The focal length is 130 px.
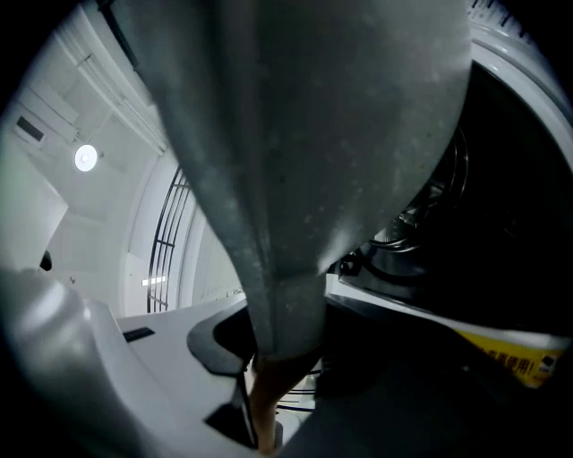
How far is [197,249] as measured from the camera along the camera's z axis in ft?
7.535

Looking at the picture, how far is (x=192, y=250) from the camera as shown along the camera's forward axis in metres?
2.288

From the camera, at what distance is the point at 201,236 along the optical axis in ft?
7.649

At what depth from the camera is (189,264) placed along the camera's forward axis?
2.247 m

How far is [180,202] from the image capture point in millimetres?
2452

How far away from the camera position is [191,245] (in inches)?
90.62
